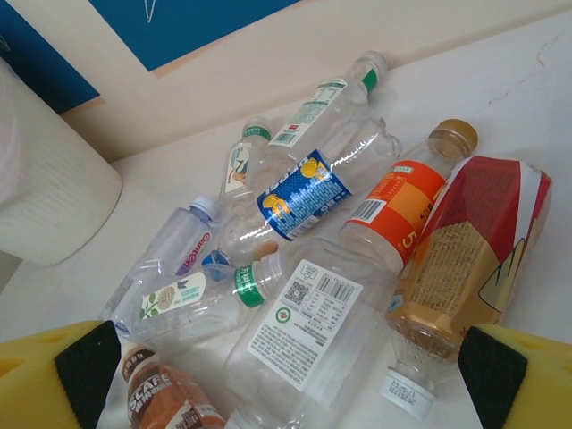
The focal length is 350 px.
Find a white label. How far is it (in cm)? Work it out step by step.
Location: (300, 325)
Opposite edges: (273, 370), (333, 273)
Apparent size = √((333 - 273)² + (370 - 273)²) = 114 px
Physical size ≈ 8.3 cm
Distance from the camera = focal length · physical size / apparent size = 350 · 8.3 / 114 = 25.5 cm
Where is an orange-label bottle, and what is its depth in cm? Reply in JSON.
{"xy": [396, 209], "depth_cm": 26.9}
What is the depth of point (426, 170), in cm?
28.3
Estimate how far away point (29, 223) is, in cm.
52.3
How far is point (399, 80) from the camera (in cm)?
45.2
